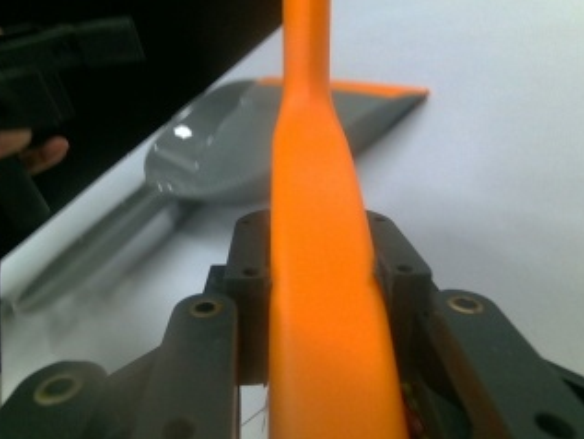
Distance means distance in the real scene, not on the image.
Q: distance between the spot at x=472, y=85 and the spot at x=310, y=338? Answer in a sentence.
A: Measured in 3D, the distance from the spot at x=472, y=85 to the spot at x=310, y=338 is 20.8 centimeters.
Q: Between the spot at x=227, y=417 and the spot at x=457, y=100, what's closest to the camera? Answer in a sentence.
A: For the spot at x=227, y=417 versus the spot at x=457, y=100, closer to the camera is the spot at x=227, y=417.
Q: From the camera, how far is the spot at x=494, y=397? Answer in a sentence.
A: The camera is separated from the spot at x=494, y=397 by 4.9 centimeters.
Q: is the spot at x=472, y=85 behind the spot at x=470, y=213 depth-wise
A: Yes.
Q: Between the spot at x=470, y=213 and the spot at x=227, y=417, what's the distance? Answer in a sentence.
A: The spot at x=470, y=213 and the spot at x=227, y=417 are 14.8 centimeters apart.
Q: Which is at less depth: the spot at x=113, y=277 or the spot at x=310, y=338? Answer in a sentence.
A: Between the spot at x=113, y=277 and the spot at x=310, y=338, the one that comes first in depth is the spot at x=310, y=338.
